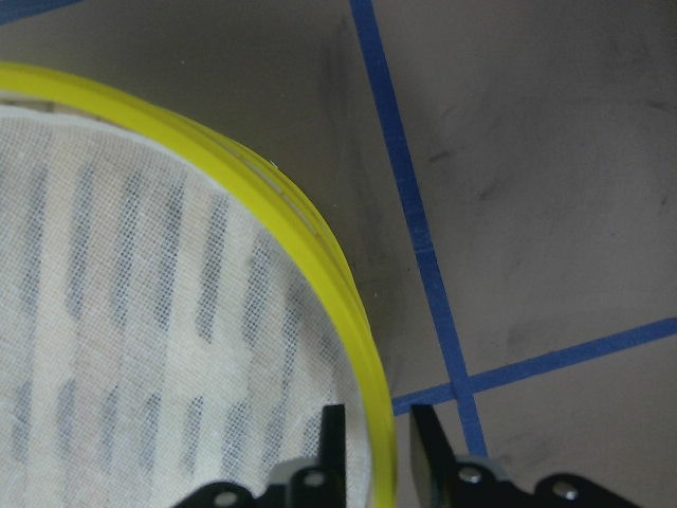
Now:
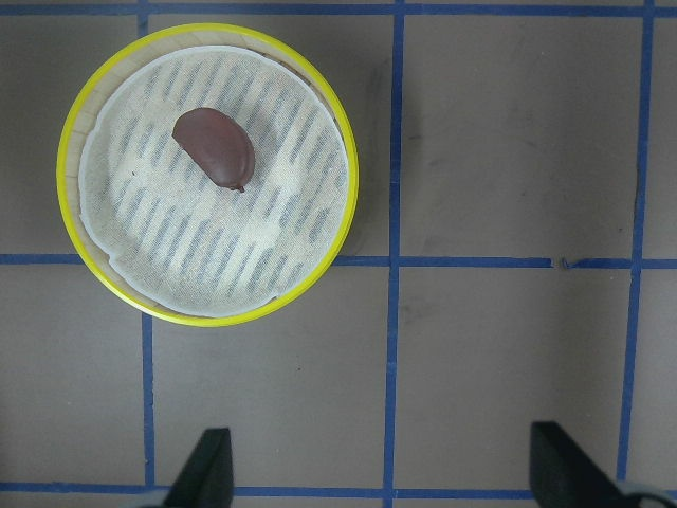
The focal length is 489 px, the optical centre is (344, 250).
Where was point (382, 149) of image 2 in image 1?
[384, 197]
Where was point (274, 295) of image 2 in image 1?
out of view
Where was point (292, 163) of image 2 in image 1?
[208, 337]
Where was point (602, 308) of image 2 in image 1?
out of view
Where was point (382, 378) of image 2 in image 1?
out of view
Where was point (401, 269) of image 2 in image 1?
[478, 397]
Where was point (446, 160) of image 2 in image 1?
[509, 181]
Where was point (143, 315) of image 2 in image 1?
out of view
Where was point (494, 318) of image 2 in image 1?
[659, 427]
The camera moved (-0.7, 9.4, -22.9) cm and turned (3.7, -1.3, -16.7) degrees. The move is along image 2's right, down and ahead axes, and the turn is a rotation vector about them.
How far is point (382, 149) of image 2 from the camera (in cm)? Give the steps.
In image 1: (384, 197)
Lens distortion: small
Corrected for the turn = (384, 197) rotated by (-3.7, 1.3, 16.7) degrees = (404, 244)
Disparity in y = 244 - 149 = 95 px
Pixels from centre = 244 - 250 = -6 px
Depth = (focal length * move down - pixels from centre * move ahead) / disparity = (489 * 9.4 - (-6) * (-22.9)) / 95 = (4596.6 - 137.4) / 95 = 4459.2 / 95 = 46.9 cm
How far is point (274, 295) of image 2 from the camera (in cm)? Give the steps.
In image 1: out of view, so can't triangulate
Estimated depth ~ 38.2 cm
